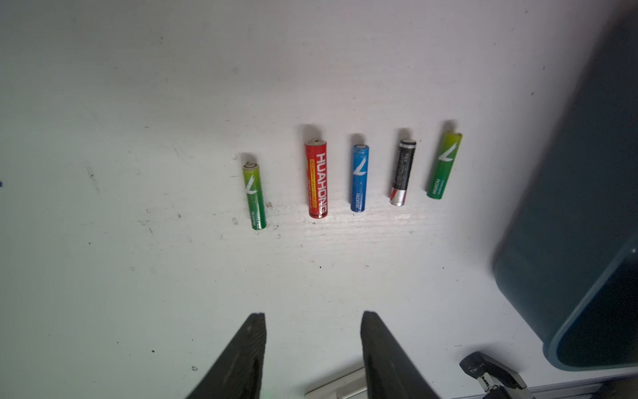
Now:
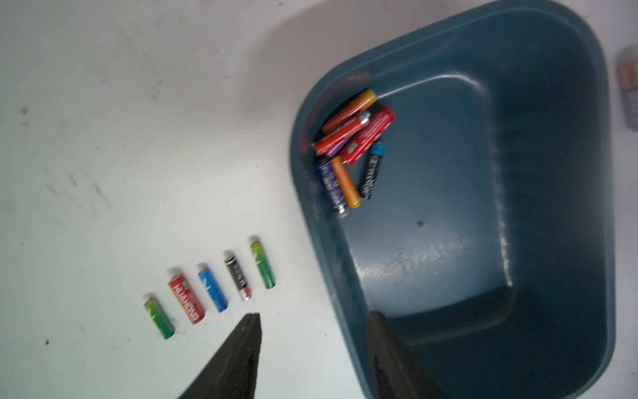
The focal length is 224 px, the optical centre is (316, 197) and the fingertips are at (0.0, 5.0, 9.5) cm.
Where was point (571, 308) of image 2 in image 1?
out of view
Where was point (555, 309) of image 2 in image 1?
out of view
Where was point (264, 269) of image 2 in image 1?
[445, 171]
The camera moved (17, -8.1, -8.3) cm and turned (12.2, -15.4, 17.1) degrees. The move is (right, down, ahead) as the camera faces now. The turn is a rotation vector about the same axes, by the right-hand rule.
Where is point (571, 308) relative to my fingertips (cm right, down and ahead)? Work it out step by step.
Match in image 1: out of view, so can't triangulate
Estimated depth ≈ 15.7 cm
Right of the camera ≈ 18.0 cm
Down from the camera ≈ 7.4 cm
From the fingertips = (right, down, depth) − fingertips = (18.0, 7.4, 15.7) − (0.0, 5.0, 9.5) = (18.0, 2.4, 6.2) cm
Between the fingers? no
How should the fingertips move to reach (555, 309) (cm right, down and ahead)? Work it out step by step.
Match in image 1: out of view, so can't triangulate
Estimated depth ≈ 16.8 cm
Right of the camera ≈ 18.0 cm
Down from the camera ≈ 7.9 cm
From the fingertips = (right, down, depth) − fingertips = (18.0, 7.9, 16.8) − (0.0, 5.0, 9.5) = (18.0, 2.9, 7.3) cm
Between the fingers? no
